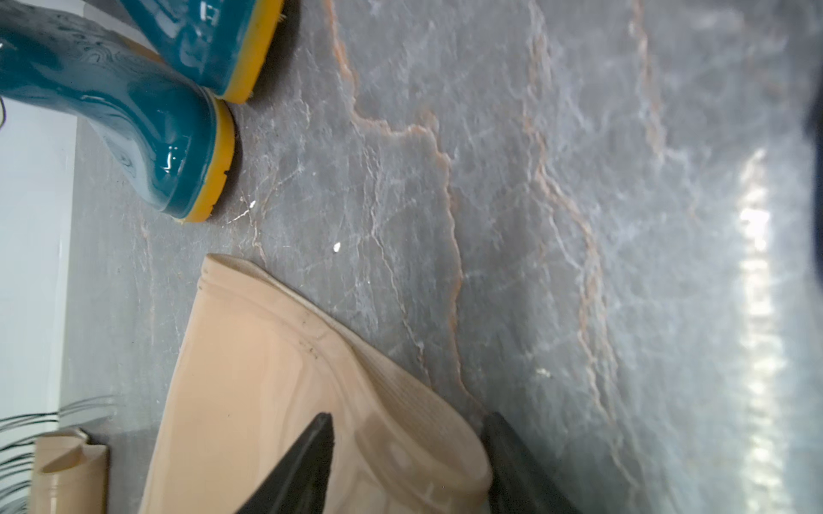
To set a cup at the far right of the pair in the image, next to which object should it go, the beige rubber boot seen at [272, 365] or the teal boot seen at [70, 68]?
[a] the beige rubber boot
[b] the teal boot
a

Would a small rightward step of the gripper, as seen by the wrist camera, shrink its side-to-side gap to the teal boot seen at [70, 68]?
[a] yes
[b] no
b

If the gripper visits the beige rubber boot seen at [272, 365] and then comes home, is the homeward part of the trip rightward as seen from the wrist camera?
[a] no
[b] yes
b

